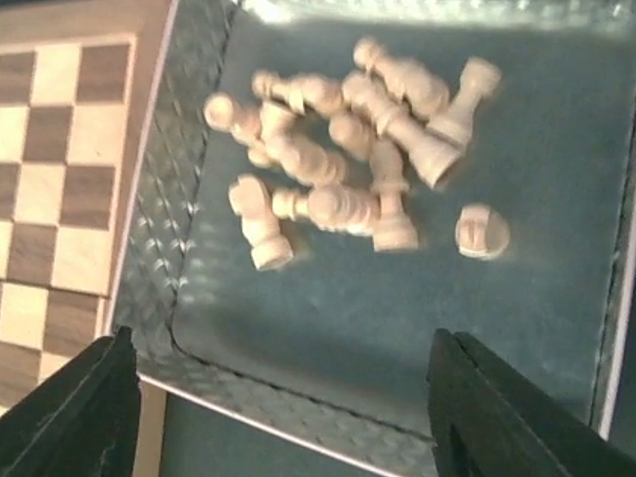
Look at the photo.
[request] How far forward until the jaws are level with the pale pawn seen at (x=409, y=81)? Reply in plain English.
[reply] 0.141 meters ahead.
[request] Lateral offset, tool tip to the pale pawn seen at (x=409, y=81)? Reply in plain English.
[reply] Close to 0.048 meters to the right.
